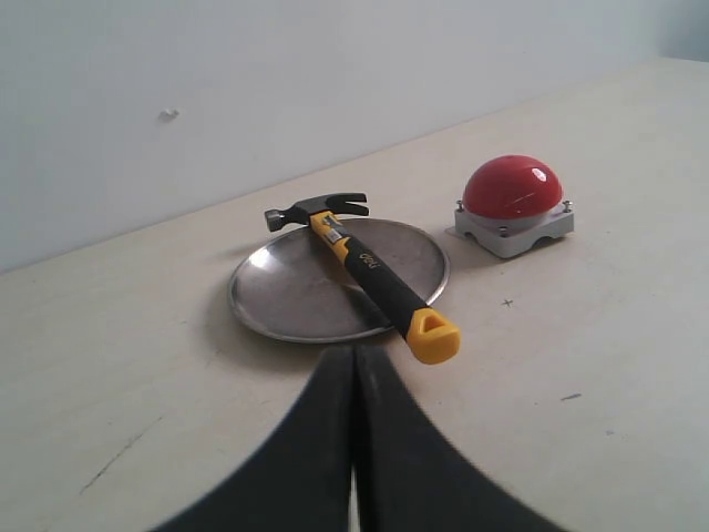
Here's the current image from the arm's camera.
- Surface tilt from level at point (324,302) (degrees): 2
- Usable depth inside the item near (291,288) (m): 0.014
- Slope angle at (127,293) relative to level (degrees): 0
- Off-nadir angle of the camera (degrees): 58
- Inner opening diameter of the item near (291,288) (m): 0.185
